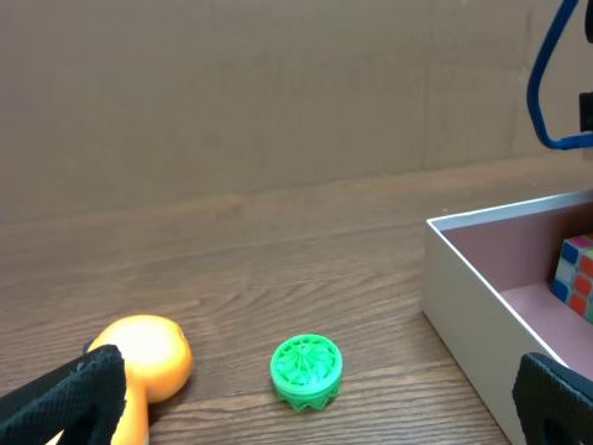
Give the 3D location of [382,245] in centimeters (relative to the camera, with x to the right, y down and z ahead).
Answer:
(9.6, 2.5, 44.2)

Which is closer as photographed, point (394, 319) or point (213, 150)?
point (394, 319)

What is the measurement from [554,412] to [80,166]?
613 millimetres

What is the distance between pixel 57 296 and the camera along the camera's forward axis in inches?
16.95

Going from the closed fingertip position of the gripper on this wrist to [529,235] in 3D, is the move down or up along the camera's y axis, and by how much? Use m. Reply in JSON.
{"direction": "up", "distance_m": 0.023}

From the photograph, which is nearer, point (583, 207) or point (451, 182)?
point (583, 207)

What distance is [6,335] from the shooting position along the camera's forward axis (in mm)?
385

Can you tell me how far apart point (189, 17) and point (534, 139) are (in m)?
0.530

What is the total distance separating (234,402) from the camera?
28.9cm

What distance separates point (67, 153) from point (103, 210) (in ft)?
0.301

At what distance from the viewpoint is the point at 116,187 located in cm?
58.8

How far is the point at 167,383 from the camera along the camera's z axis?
0.909 feet

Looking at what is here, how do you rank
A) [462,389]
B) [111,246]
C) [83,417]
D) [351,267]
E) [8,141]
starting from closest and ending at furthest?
1. [83,417]
2. [462,389]
3. [351,267]
4. [111,246]
5. [8,141]

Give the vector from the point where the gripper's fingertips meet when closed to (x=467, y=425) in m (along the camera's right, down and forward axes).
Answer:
(0.105, 0.097, 0.154)

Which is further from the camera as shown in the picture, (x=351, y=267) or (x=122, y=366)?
(x=351, y=267)

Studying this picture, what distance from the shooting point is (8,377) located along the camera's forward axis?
340mm

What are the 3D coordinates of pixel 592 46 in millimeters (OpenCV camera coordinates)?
(425, -253, 544)

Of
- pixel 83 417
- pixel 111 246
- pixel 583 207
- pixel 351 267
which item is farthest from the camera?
pixel 111 246

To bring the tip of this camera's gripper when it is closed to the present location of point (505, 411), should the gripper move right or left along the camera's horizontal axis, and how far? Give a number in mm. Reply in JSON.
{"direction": "right", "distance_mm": 122}

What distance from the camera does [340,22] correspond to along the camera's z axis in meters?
0.505

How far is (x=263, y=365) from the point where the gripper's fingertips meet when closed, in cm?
23.5

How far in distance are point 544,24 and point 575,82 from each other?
0.108m

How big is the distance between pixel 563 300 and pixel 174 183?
1.637 feet

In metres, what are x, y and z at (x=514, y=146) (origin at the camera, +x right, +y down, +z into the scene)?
(0.345, -0.120, 0.611)

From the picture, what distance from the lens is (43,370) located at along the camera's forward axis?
0.341m

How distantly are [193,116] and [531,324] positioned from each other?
462mm

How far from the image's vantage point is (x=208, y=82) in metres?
0.526
